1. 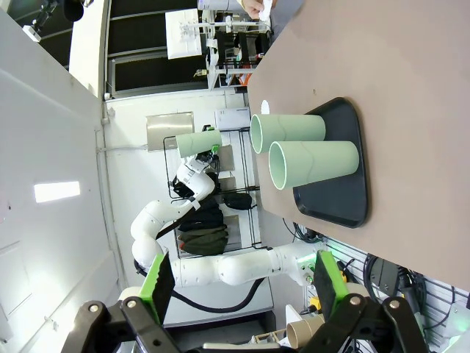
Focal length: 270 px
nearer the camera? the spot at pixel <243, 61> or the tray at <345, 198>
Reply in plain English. the tray at <345, 198>
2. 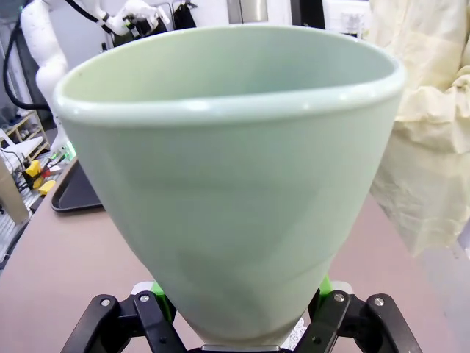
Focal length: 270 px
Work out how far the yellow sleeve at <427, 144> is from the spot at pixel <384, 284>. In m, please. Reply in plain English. I get 0.32 m.
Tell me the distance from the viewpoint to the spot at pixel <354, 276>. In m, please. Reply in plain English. Looks like 0.26 m.
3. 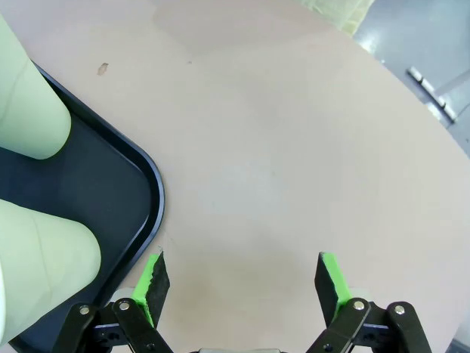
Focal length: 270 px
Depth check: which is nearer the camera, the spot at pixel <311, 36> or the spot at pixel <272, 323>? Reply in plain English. Closer: the spot at pixel <272, 323>
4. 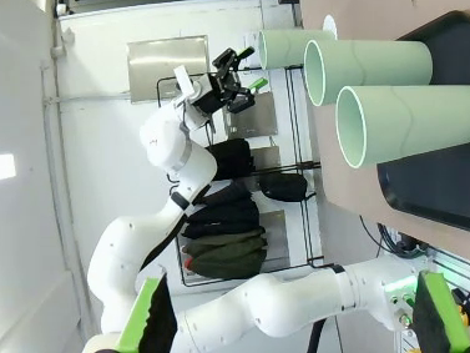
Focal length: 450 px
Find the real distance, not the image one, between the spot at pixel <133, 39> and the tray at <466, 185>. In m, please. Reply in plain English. It's about 4.02 m.
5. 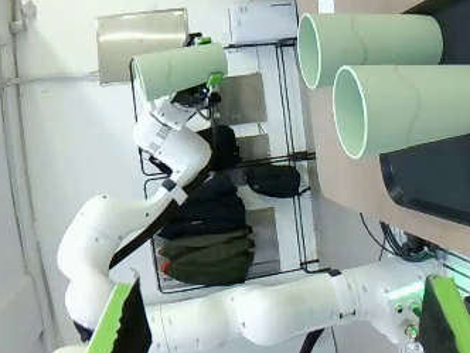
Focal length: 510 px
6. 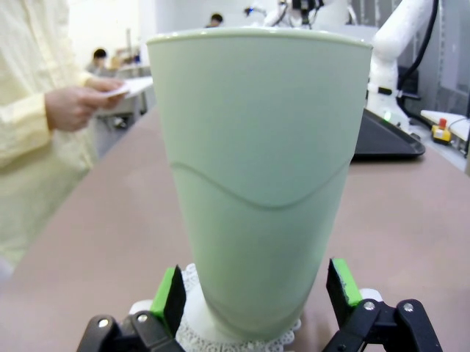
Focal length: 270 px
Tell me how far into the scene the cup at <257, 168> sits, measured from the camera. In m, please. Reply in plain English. Maybe 0.08 m.
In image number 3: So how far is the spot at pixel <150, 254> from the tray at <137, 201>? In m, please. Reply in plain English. Somewhere around 0.05 m.
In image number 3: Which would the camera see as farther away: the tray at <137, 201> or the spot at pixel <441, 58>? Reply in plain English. It would be the spot at pixel <441, 58>.
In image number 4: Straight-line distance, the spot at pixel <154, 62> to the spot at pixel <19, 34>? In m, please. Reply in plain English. roughly 1.39 m
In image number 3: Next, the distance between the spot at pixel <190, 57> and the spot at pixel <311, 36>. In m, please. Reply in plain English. About 0.15 m apart.
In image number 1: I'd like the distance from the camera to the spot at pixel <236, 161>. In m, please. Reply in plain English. It's 4.33 m away.
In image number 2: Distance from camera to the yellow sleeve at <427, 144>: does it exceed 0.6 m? no
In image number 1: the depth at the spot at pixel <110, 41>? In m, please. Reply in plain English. Roughly 3.74 m.
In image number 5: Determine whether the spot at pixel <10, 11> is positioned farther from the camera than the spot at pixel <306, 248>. no
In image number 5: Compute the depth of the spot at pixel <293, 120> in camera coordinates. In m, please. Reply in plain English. The spot at pixel <293, 120> sits about 4.35 m away.
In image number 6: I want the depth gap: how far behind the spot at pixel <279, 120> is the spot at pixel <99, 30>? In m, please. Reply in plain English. My estimate is 3.45 m.
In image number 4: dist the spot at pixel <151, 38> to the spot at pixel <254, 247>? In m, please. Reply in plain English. Best guess: 2.19 m.
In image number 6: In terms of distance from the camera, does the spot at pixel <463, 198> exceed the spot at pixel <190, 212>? yes
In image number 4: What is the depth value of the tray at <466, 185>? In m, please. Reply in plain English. Around 0.51 m.
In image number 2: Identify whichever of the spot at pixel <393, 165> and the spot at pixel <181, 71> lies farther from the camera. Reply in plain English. The more distant is the spot at pixel <393, 165>.
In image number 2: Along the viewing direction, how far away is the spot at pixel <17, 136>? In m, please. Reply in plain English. 2.40 m or so.
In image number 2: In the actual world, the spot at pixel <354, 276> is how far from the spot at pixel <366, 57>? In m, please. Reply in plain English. 0.25 m or so.
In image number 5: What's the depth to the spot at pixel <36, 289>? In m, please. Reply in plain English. The depth is 4.01 m.
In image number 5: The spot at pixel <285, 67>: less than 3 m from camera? no
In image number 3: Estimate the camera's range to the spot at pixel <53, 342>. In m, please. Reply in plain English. Estimated at 0.20 m.
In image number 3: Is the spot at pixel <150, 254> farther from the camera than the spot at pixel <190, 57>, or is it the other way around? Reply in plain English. The spot at pixel <190, 57>.
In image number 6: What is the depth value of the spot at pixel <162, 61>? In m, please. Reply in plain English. Maybe 0.07 m.
